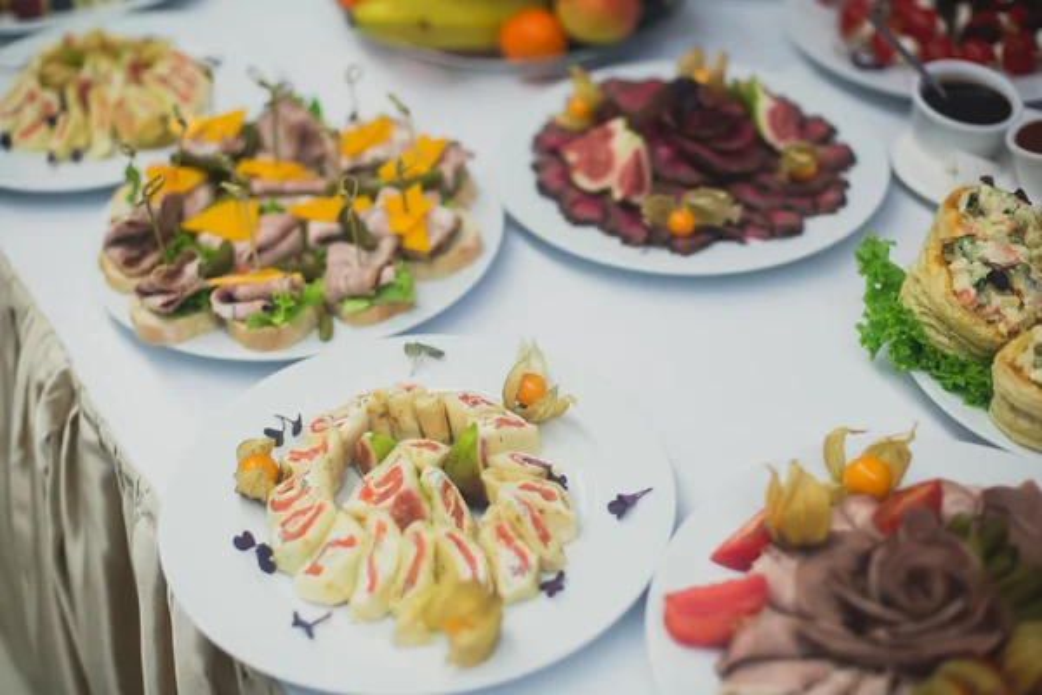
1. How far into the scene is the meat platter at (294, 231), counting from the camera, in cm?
120.1 cm or so.
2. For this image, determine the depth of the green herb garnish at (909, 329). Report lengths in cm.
I'd say 109.0 cm.
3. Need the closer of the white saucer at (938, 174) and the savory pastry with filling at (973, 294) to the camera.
The savory pastry with filling, I think.
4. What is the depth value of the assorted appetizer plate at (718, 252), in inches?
Around 47.3 in.
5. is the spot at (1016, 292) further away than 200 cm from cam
No.
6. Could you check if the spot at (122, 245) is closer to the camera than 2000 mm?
Yes.
